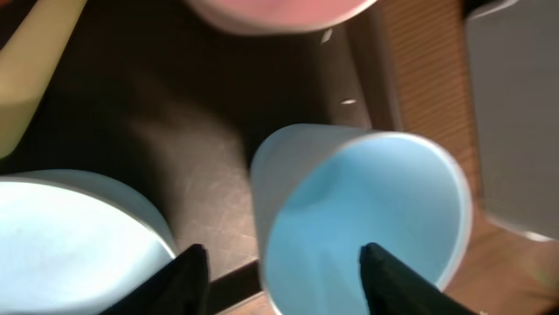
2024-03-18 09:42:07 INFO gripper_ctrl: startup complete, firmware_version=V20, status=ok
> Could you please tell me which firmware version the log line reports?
The log line reports firmware version V20.
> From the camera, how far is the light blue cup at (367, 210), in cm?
13.4
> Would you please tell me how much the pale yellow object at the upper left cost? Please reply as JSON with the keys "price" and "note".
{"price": null, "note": "I'm sorry, but the price can't be told from the photo."}
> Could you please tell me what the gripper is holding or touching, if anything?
Nothing clearly held; fingers near a cup's rim.
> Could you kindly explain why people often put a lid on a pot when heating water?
A lid keeps heat and steam in, so the water comes to a boil faster.
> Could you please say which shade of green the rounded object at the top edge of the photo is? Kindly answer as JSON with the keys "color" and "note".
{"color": "pink", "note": "The rounded object at the top edge is pink, not green."}
